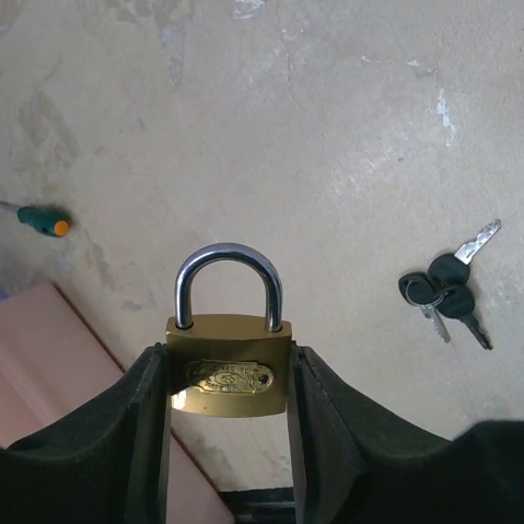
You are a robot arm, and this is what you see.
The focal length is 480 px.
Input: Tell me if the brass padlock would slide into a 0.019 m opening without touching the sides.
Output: No.
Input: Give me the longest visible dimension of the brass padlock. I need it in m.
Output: 0.054 m.
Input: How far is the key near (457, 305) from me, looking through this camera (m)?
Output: 0.287 m.
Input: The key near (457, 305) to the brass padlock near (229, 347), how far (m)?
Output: 0.200 m.
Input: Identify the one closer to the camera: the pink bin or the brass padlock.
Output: The brass padlock.
